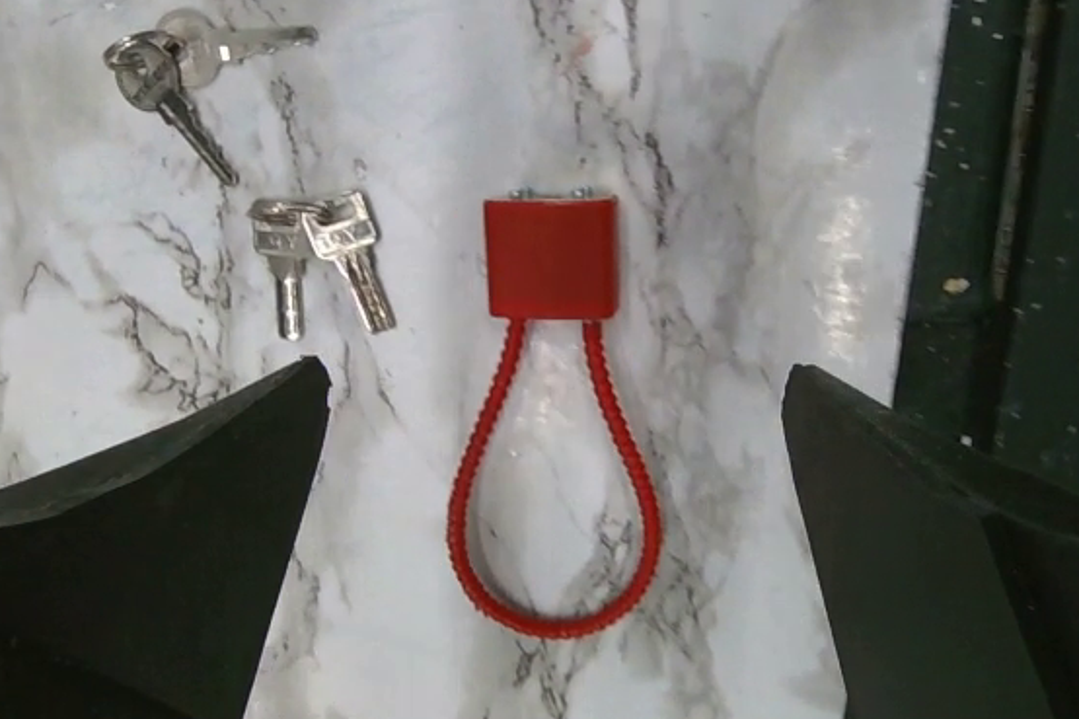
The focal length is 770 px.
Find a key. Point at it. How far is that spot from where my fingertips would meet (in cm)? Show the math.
Where the fingertips would meet: at (554, 386), depth ≈ 14.9 cm
Key: at (341, 236), depth ≈ 21.2 cm
Forward = object depth - fingertip depth = 21.2 - 14.9 = 6.3 cm
Right of the fingertips ≈ -6.2 cm
Down from the fingertips ≈ -3.3 cm
Total distance = √(forward² + right² + down²) = √(6.3² + (-6.2)² + (-3.3)²) = 9.4 cm
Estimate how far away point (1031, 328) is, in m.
0.204
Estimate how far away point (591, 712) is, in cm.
24.6
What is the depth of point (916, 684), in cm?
9.2
